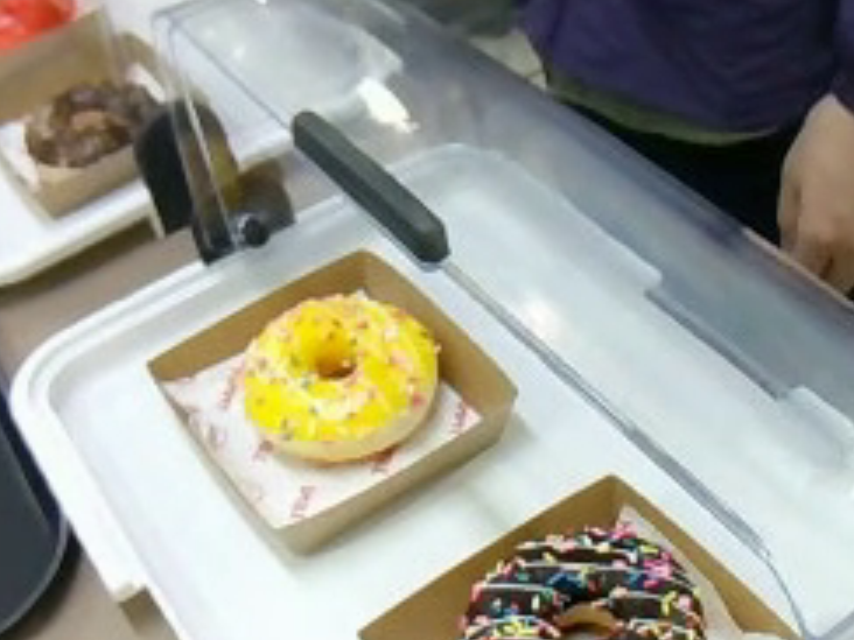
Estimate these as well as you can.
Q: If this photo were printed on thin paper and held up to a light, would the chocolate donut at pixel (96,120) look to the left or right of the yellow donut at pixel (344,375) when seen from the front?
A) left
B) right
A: A
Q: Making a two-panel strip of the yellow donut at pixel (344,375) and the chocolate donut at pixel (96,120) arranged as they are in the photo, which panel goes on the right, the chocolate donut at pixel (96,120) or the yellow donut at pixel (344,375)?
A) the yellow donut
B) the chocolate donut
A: A
